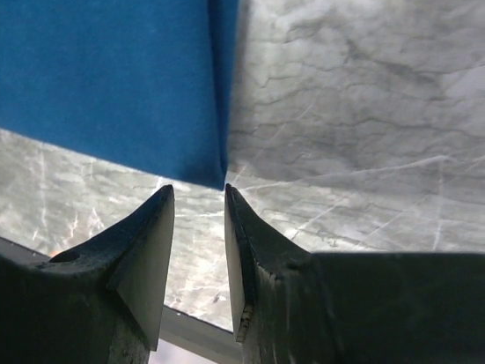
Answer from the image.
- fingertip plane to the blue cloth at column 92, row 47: 0.029m.
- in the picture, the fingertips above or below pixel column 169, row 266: Above.
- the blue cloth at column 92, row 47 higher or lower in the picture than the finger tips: Higher.
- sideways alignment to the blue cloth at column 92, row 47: Left by 0.038m.
